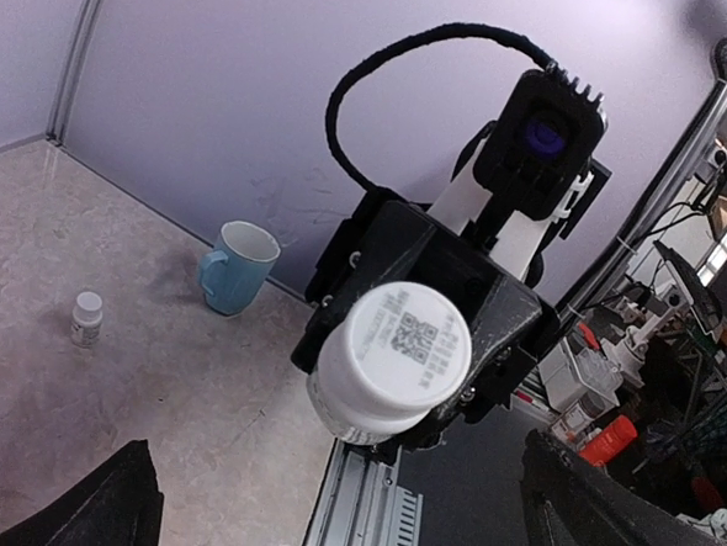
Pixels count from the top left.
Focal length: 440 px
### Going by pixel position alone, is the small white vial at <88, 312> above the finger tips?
yes

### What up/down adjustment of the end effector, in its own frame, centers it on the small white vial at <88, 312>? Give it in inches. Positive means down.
5.8

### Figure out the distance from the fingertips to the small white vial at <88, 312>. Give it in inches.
15.9

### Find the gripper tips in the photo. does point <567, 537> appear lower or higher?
lower

